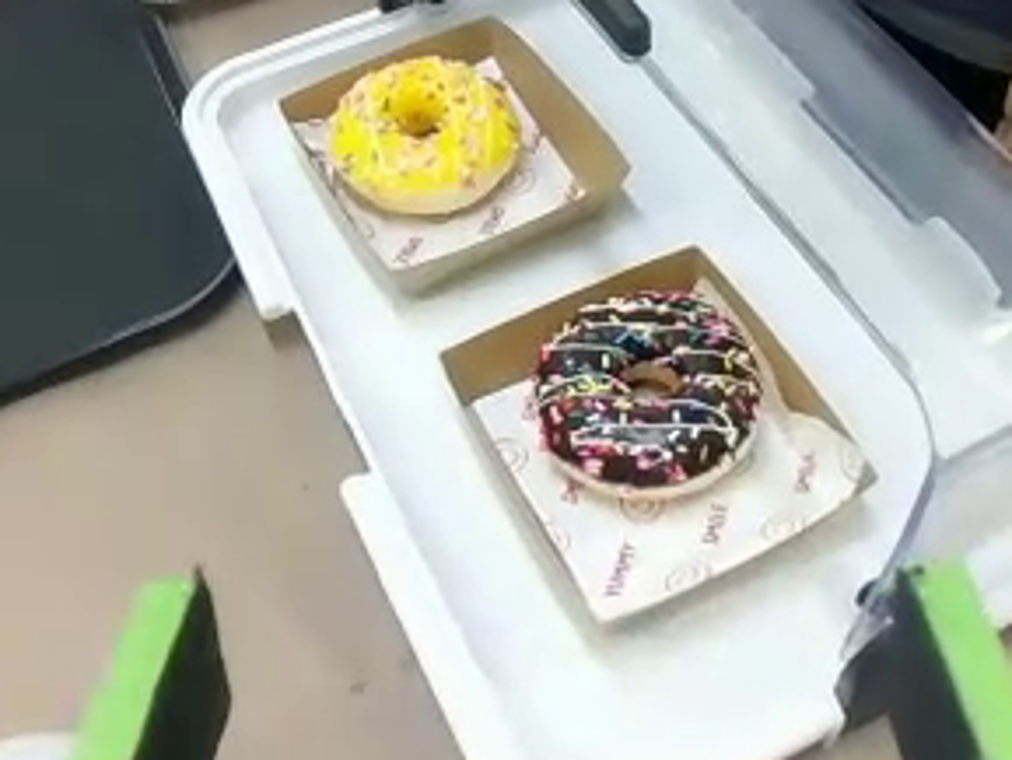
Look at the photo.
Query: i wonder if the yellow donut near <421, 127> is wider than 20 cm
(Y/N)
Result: N.
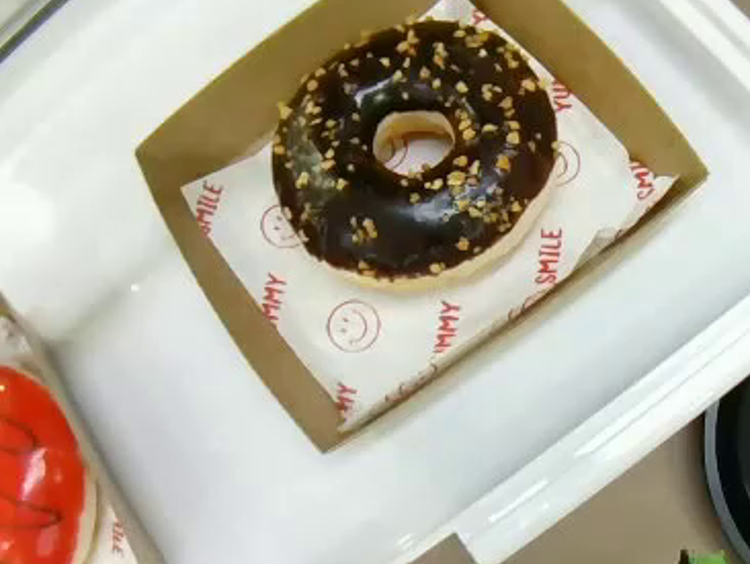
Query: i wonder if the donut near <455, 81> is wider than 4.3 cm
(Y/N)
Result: Y.
